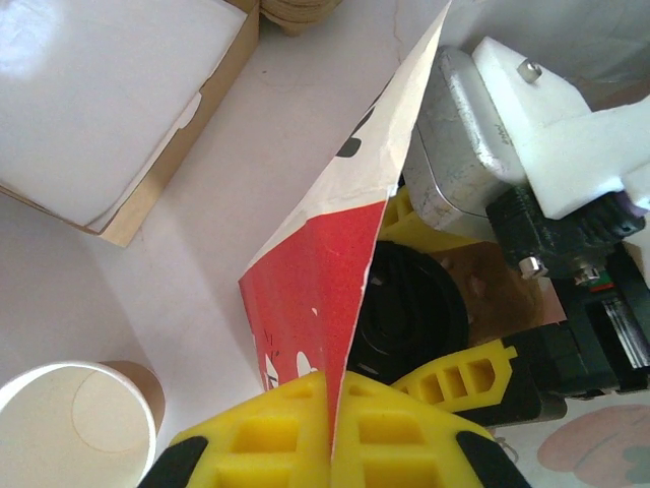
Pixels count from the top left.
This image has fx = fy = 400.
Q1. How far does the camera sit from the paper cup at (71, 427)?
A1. Approx. 276 mm.

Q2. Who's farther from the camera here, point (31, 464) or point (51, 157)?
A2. Point (51, 157).

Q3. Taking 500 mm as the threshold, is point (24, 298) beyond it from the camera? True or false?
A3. False.

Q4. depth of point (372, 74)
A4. Approx. 364 mm.

